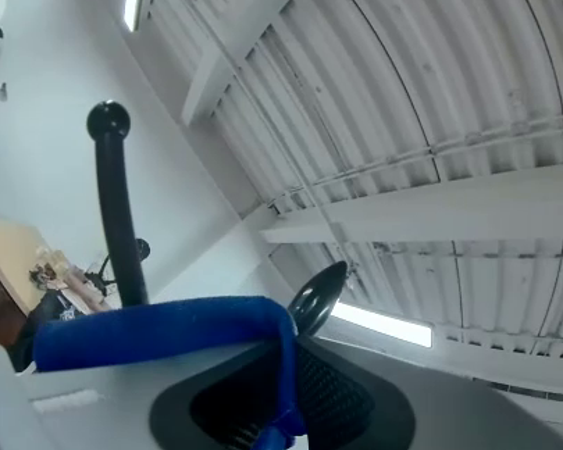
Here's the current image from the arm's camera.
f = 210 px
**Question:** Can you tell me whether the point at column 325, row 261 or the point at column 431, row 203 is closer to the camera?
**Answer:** the point at column 431, row 203

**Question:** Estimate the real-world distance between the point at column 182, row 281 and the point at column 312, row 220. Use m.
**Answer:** 1.48m

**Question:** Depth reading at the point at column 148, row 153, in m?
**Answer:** 2.00m

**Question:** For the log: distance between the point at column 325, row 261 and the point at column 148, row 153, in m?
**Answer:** 2.45m

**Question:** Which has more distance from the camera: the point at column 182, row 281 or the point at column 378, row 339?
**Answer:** the point at column 378, row 339

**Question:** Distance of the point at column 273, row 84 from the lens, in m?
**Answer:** 1.50m

